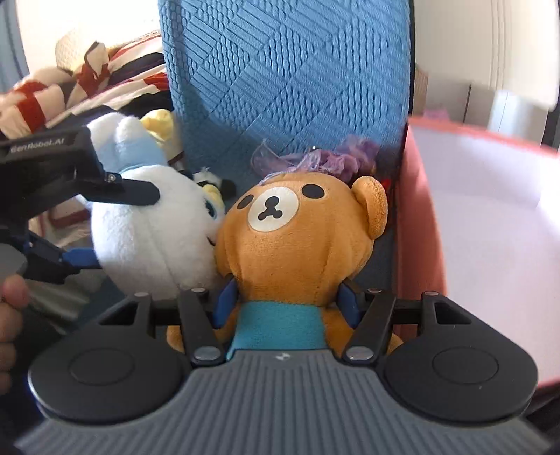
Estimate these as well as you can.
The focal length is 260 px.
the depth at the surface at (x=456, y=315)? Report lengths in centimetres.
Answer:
Around 7.0 centimetres.
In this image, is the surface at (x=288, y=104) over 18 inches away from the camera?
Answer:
No.
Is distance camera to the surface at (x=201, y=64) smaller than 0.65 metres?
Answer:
Yes.
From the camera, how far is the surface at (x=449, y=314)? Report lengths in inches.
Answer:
Around 2.9 inches.
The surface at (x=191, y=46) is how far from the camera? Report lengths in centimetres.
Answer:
Around 30.0 centimetres.
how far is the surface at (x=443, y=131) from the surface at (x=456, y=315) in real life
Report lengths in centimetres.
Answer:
Around 30.0 centimetres.
